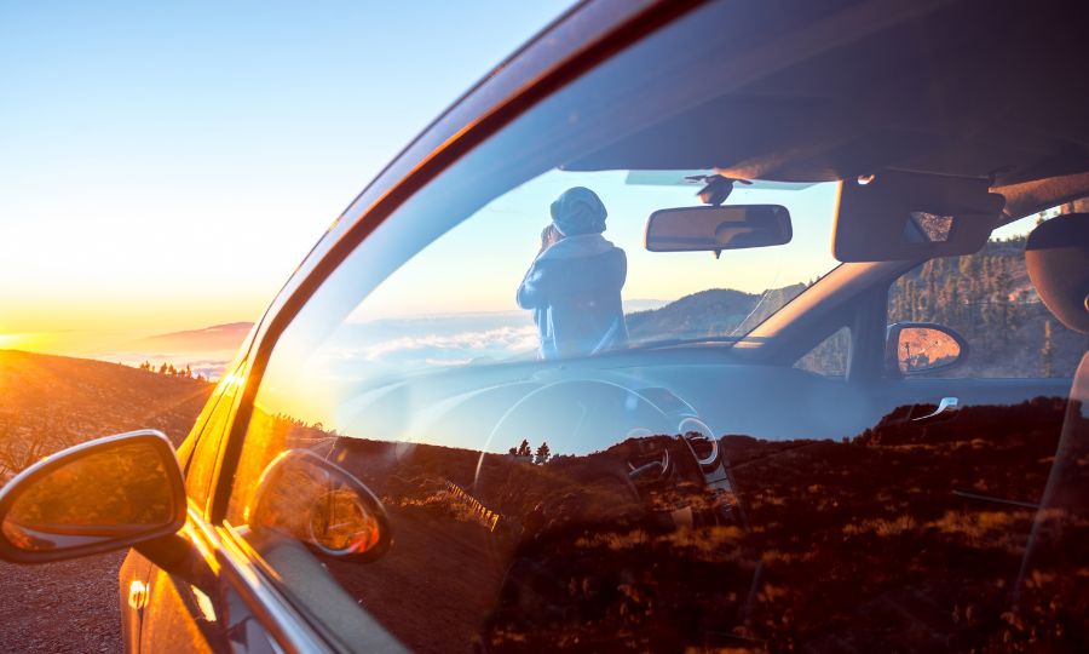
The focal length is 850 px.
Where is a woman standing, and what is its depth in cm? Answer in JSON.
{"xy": [577, 281], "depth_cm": 399.1}
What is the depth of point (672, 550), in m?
3.271
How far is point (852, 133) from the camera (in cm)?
328.7
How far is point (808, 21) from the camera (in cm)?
290.6
